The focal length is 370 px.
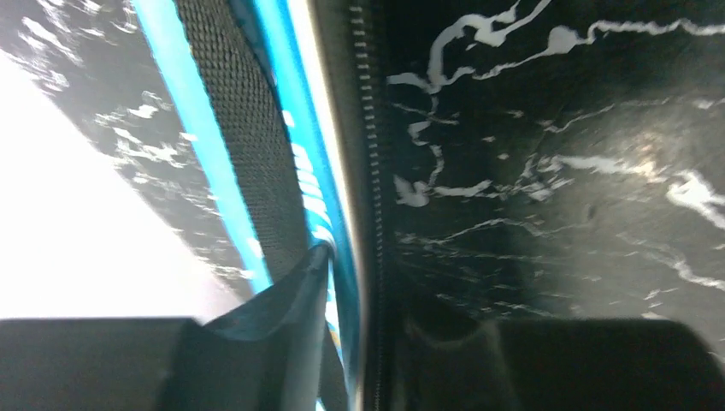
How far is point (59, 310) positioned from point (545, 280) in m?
0.617

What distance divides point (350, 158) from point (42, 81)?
0.503 metres

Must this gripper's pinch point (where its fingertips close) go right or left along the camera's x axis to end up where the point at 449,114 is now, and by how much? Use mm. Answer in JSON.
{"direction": "right", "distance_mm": 35}

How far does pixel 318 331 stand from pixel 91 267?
557 millimetres

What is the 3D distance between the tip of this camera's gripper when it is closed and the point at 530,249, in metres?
0.075

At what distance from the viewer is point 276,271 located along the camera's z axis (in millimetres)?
176

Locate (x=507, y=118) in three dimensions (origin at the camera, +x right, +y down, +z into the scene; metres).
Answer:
(0.049, -0.029, 0.119)

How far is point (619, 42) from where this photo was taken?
0.088 m

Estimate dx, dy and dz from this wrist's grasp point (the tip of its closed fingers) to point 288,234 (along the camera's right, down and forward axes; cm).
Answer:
(-2.6, -0.7, 1.0)

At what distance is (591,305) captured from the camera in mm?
155

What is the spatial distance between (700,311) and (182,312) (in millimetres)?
651

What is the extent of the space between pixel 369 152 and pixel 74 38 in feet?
0.981

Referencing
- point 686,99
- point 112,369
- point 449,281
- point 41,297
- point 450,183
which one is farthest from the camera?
point 41,297

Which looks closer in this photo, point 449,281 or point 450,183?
point 450,183

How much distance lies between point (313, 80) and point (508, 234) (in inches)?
4.01

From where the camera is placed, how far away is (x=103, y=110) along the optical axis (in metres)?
0.371

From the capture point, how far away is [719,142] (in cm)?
9.0

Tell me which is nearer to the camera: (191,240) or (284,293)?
(284,293)

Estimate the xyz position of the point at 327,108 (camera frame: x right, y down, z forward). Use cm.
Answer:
(-0.8, -3.0, 11.0)

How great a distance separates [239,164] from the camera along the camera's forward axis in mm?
147

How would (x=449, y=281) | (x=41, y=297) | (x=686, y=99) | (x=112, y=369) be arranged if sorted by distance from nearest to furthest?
(x=112, y=369) → (x=686, y=99) → (x=449, y=281) → (x=41, y=297)

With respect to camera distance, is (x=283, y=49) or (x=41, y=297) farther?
(x=41, y=297)

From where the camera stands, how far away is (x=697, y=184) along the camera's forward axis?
0.100 meters

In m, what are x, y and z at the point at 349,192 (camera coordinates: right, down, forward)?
(-0.002, -0.006, 0.119)

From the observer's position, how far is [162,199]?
0.485 meters

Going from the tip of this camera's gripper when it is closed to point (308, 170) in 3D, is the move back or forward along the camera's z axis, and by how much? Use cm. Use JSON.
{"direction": "back", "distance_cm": 2.4}

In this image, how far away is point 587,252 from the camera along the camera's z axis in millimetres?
137
